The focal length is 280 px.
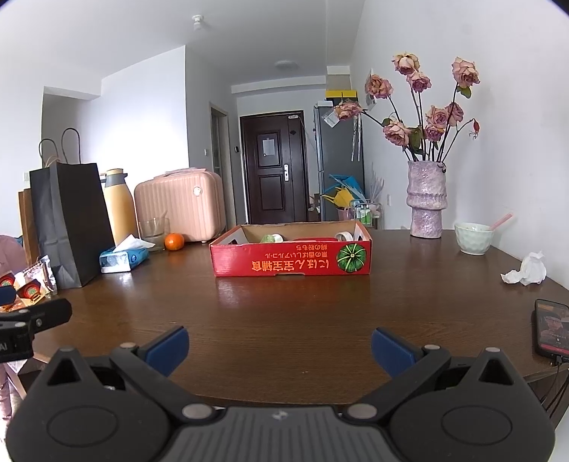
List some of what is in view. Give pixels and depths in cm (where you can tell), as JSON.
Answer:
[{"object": "flower vase", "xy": [427, 202], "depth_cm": 76.7}, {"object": "brown table", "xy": [299, 315], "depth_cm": 39.6}, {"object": "red cardboard box", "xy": [292, 260], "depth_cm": 54.7}, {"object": "phone", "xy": [556, 330]}, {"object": "bowl", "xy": [474, 237], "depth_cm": 58.6}]

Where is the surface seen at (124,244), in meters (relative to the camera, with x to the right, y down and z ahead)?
(-0.424, 0.025, 0.660)

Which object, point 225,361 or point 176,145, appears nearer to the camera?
point 225,361

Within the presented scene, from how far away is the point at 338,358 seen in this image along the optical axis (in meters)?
0.288

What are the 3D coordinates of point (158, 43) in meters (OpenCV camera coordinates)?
(-1.433, -2.234, 2.482)

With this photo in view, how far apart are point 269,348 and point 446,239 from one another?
2.293ft

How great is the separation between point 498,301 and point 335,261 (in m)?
0.320

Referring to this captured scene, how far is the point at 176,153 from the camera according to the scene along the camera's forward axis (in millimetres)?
2992

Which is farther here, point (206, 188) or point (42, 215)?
point (206, 188)

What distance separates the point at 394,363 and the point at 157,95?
3.613 metres

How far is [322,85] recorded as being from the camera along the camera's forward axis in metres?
4.513

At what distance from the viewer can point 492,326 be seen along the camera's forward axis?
296 millimetres

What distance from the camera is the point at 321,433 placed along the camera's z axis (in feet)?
0.147

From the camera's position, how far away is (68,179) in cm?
55.9

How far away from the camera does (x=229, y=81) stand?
170.00 inches

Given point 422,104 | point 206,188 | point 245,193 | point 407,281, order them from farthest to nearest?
point 245,193 > point 422,104 > point 206,188 > point 407,281

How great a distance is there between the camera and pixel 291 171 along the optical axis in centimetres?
512.8

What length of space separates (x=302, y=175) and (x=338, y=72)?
2067mm
